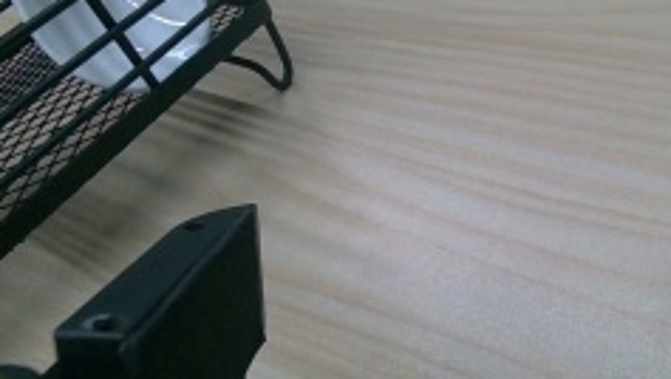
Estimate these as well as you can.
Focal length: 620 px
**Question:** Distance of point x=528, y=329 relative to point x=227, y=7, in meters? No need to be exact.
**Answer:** About 0.14 meters.

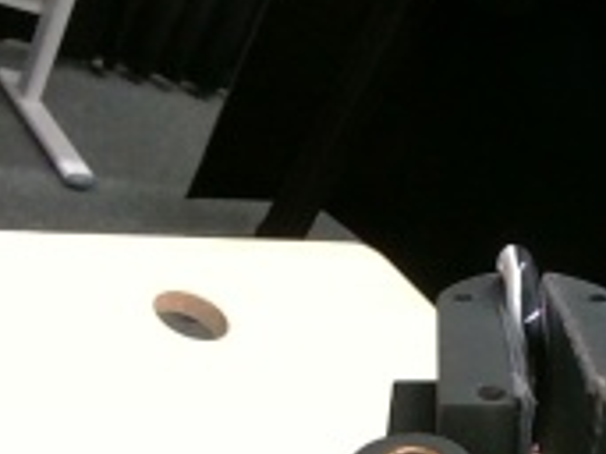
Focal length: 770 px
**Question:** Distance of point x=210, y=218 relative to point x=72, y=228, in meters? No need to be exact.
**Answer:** About 0.40 meters.

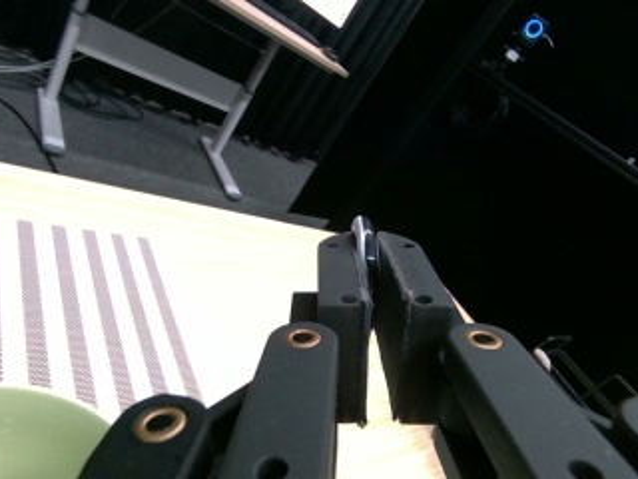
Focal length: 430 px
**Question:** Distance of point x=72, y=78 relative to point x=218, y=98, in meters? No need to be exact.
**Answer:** About 0.68 meters.

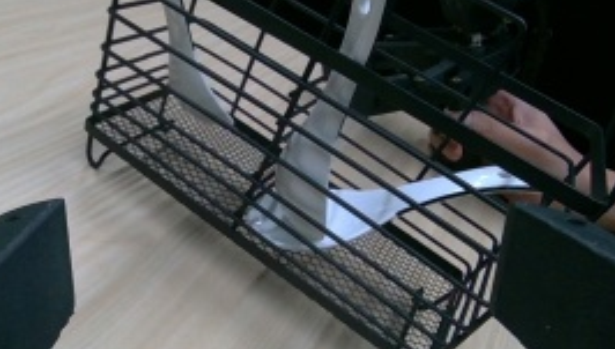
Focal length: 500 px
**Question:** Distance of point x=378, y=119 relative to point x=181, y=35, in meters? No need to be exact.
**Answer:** About 0.25 meters.

